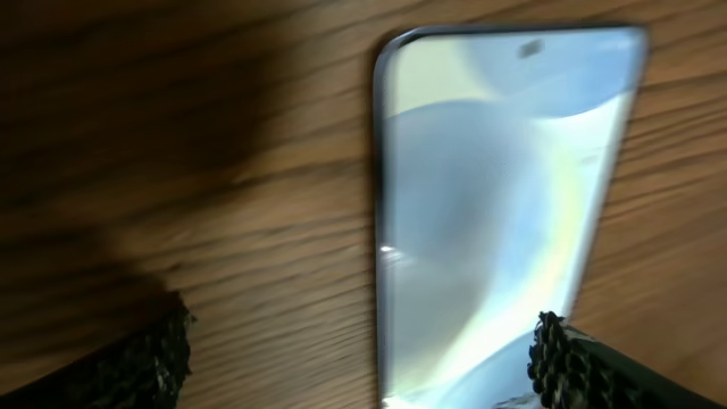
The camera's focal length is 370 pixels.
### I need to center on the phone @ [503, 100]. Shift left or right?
right

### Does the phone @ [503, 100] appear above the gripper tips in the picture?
Yes.

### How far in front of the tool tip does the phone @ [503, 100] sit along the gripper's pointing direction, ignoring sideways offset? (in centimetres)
Approximately 2.8 centimetres.

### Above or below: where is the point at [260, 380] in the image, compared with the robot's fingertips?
Below.

